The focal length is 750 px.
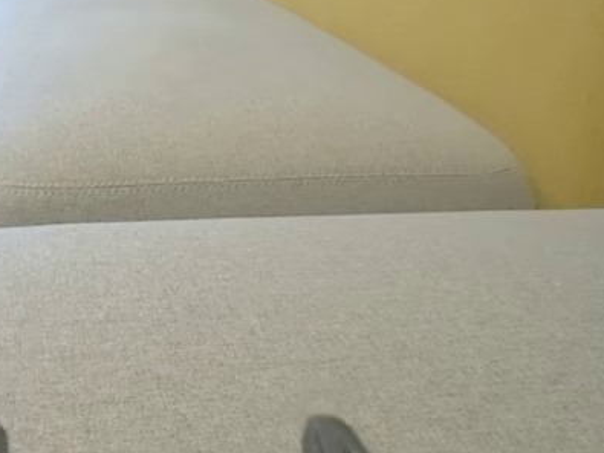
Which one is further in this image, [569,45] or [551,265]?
[569,45]

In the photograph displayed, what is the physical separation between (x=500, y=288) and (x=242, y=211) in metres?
0.301

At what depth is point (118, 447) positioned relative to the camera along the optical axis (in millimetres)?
262

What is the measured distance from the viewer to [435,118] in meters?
0.836

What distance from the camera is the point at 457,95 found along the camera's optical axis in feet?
3.220

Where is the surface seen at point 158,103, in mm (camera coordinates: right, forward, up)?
(-138, 738, 117)

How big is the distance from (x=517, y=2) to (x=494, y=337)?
60.9cm

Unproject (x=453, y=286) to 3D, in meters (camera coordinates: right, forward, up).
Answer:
(0.078, 0.415, -0.033)

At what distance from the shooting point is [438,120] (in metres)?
0.840

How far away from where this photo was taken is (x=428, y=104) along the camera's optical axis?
2.937 ft

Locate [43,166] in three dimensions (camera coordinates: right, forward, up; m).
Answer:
(-0.217, 0.626, 0.054)

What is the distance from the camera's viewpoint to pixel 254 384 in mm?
309

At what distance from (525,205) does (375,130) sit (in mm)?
173

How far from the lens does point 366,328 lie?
14.28 inches

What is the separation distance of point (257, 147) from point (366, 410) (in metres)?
0.428

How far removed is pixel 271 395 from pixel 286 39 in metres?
0.840

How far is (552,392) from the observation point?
334 mm

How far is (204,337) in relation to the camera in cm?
33.8

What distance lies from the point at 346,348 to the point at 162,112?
1.439 ft
